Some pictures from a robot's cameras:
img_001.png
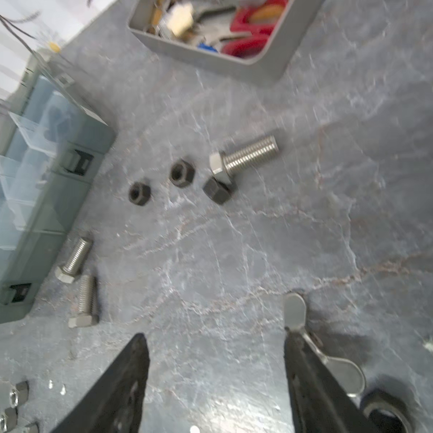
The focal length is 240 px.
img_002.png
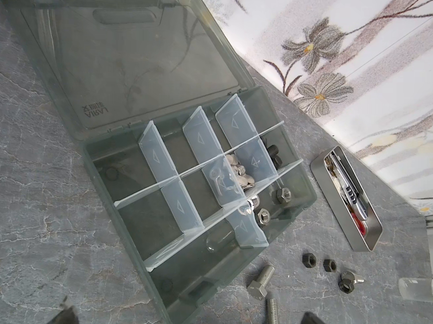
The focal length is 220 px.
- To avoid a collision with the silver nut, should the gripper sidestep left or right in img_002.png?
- Left
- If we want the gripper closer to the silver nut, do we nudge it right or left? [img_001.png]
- Left
